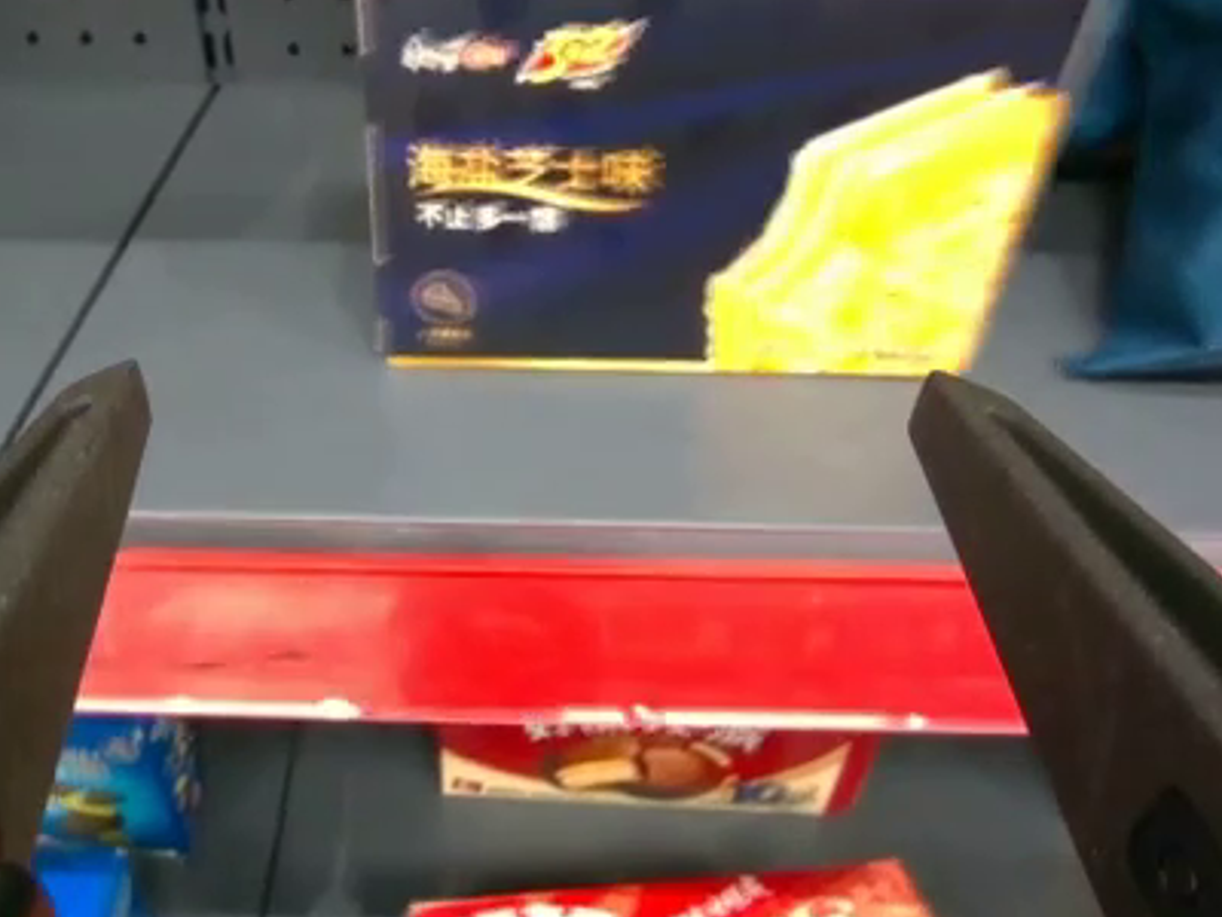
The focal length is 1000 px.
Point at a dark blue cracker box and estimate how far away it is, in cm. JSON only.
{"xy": [719, 139], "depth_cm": 24.0}
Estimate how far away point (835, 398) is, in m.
0.276
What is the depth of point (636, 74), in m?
0.231
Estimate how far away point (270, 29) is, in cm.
46.9
